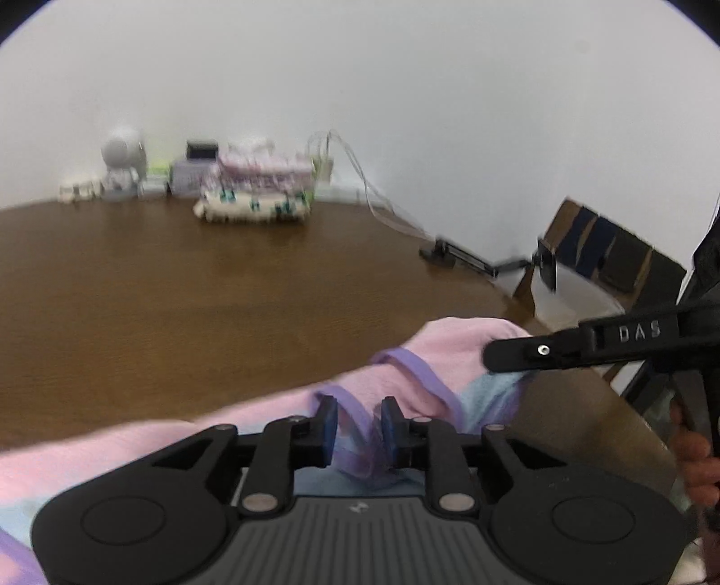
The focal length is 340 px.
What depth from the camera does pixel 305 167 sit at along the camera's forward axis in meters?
0.434

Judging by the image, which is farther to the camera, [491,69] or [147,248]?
[491,69]

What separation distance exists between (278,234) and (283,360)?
0.816 ft

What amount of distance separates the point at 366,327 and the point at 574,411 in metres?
0.215

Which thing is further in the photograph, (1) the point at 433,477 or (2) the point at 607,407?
(2) the point at 607,407

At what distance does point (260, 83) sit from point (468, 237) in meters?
0.702

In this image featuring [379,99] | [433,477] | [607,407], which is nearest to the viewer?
[433,477]

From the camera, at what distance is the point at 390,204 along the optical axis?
0.747 metres

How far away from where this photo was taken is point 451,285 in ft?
1.387

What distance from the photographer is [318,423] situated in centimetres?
11.5

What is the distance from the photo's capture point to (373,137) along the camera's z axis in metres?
0.653

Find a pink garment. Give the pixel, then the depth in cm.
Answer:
[450, 351], 17.0 cm

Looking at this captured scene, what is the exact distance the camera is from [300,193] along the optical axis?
1.482 ft

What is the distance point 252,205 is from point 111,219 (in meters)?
0.223

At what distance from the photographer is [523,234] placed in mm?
1029

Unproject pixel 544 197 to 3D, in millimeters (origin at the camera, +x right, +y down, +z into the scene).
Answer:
(633, -446, 969)

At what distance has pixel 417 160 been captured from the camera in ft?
2.382

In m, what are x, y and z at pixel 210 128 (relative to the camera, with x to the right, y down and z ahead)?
(-0.284, -0.376, 0.509)
